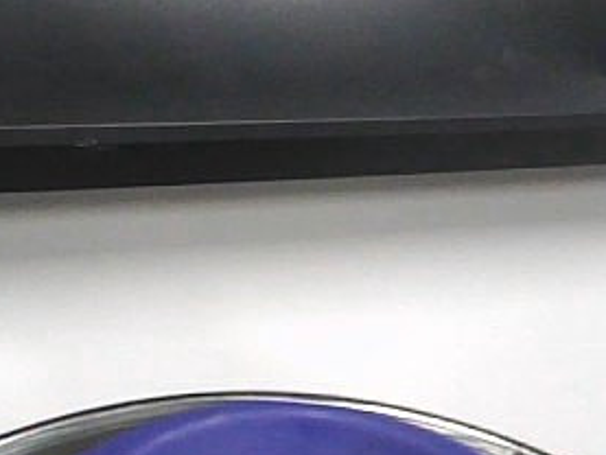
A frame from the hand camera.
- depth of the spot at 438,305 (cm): 49.6
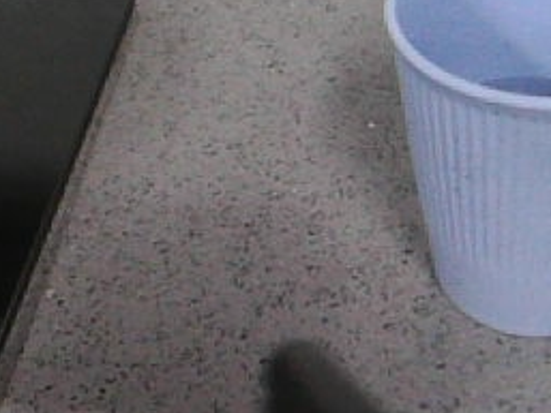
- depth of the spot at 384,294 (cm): 35.8
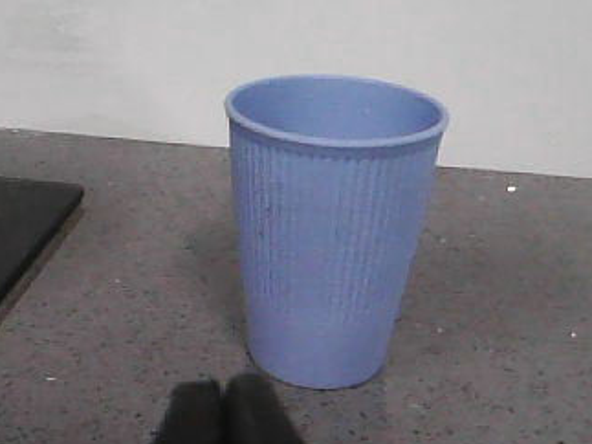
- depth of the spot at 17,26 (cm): 56.9
